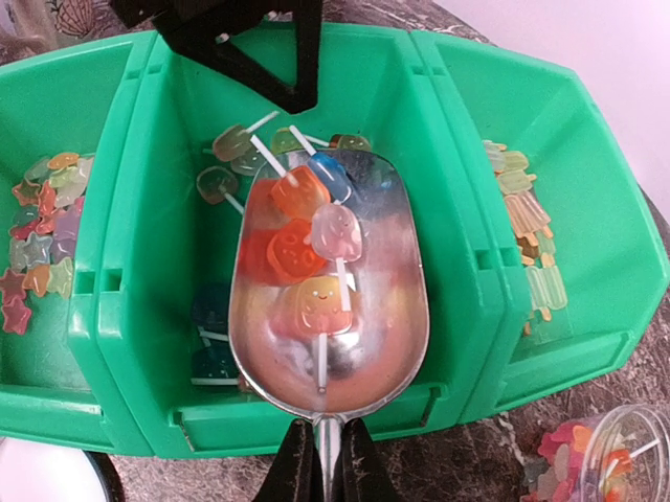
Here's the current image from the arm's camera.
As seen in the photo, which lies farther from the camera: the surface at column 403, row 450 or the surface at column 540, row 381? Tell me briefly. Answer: The farther one is the surface at column 403, row 450.
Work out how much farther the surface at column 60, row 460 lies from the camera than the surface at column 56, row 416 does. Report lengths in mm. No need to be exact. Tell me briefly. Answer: Roughly 23 mm.
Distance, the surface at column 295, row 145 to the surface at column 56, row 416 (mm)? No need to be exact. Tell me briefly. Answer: About 179 mm, straight-line.
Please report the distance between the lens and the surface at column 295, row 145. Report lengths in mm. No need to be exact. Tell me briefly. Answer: That's 196 mm.
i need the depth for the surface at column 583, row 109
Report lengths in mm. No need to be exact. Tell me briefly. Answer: I'd say 165 mm.
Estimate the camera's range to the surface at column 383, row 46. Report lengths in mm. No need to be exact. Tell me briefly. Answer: Roughly 154 mm from the viewpoint.
